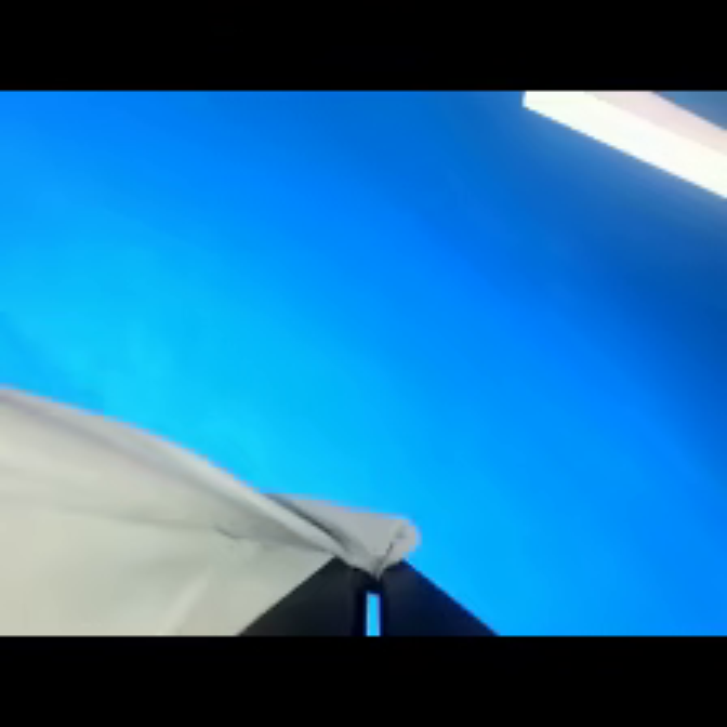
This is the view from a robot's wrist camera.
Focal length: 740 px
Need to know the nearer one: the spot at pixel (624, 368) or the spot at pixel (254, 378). the spot at pixel (254, 378)
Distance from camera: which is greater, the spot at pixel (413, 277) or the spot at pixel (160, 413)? the spot at pixel (413, 277)
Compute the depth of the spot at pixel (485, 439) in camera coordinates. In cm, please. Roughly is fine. 36 centimetres
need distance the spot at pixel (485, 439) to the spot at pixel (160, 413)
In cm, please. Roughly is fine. 16 centimetres
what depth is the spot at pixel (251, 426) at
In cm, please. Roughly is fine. 33 centimetres
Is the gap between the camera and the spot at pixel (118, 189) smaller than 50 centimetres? yep
